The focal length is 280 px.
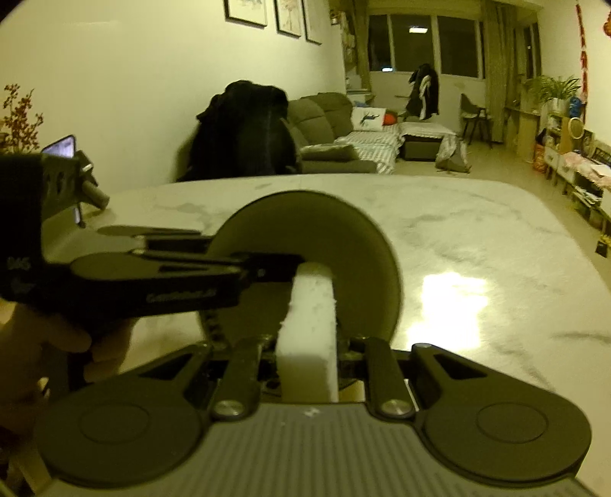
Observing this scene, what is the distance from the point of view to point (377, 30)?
3103 mm

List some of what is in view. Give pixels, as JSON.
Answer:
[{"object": "lit phone", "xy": [61, 147]}, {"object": "white sponge", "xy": [309, 325]}]

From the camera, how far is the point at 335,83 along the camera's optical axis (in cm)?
295.2

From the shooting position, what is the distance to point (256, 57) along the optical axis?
56.78 inches

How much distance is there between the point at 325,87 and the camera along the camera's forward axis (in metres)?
2.651

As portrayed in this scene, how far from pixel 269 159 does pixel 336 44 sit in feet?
9.260

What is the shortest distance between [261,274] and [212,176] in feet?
3.185

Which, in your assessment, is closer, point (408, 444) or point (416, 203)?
point (408, 444)

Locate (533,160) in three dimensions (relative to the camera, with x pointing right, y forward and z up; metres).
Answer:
(2.774, 2.669, 1.209)

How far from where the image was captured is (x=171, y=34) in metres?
0.809

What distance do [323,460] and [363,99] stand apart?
3.740 meters

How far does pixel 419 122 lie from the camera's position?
3026 millimetres

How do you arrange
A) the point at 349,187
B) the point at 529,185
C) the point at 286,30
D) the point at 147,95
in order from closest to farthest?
the point at 349,187 → the point at 147,95 → the point at 286,30 → the point at 529,185

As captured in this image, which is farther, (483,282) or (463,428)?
(483,282)

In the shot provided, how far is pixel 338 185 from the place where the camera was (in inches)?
17.24

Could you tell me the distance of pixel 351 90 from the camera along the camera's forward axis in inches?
129.52

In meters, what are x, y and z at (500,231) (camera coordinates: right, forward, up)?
(0.223, 0.290, 0.029)

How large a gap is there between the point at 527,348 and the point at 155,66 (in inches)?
51.12
